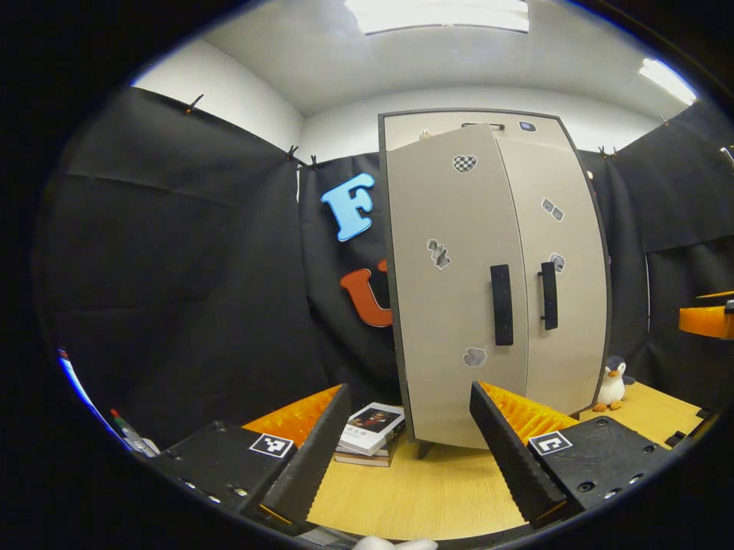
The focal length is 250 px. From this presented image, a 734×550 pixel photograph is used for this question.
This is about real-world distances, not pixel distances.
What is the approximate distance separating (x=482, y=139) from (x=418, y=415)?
634 mm

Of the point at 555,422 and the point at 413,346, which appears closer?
the point at 555,422

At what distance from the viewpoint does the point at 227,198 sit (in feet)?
2.384

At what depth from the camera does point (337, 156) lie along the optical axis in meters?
1.115

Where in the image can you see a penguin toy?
(613, 382)

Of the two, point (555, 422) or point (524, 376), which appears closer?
point (555, 422)

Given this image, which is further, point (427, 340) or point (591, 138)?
point (591, 138)

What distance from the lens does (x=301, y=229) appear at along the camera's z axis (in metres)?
1.090

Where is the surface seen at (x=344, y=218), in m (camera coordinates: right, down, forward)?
(-0.107, -0.282, 1.081)

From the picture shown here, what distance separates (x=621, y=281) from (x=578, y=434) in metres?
1.255

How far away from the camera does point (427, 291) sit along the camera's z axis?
1.391ft

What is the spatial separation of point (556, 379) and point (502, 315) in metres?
0.219

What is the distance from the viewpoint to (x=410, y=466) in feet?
1.545

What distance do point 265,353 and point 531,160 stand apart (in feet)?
3.221

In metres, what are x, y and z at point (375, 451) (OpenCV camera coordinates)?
(-0.009, 0.547, 0.516)

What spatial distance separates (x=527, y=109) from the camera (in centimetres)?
111.3

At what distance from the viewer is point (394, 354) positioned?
3.451 feet

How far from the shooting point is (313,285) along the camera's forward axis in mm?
1088
